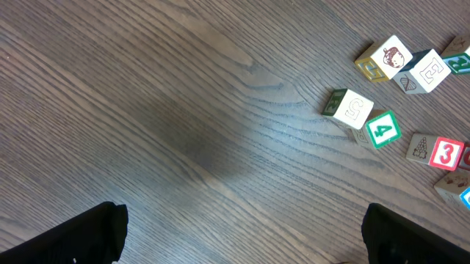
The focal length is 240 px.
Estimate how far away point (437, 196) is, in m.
0.273
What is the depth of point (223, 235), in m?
0.264
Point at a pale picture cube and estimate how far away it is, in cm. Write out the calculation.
Pixel: (427, 70)
Edge pixels: (410, 62), (435, 87)
Size in the image = √((435 − 410)² + (87 − 62)²) = 35 px
Physical size ≈ 3.4 cm
Distance from the camera = focal length × physical size ÷ size in the image = 240 × 3.4 ÷ 35 = 23.3 cm
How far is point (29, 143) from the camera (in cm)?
24.2
